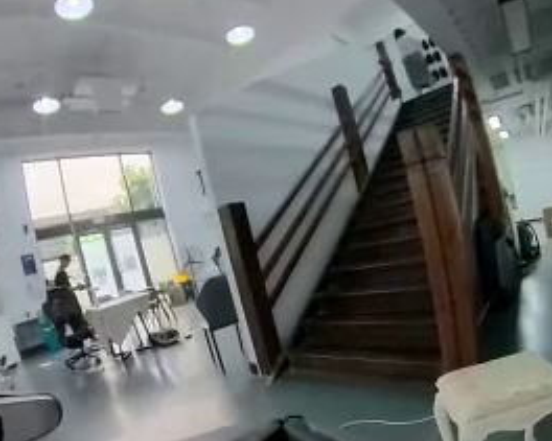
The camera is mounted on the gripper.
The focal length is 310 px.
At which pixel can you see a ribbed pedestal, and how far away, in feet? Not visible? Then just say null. null
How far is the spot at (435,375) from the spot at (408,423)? Somewhere around 1.1 feet.
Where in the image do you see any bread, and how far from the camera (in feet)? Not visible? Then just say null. null
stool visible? yes
